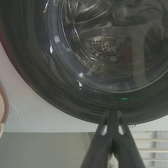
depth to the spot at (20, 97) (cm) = 48
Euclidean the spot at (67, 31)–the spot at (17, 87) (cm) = 22
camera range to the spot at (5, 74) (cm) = 46
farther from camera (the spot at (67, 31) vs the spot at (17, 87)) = spot at (17, 87)
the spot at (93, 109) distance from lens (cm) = 42
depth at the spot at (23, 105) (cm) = 49
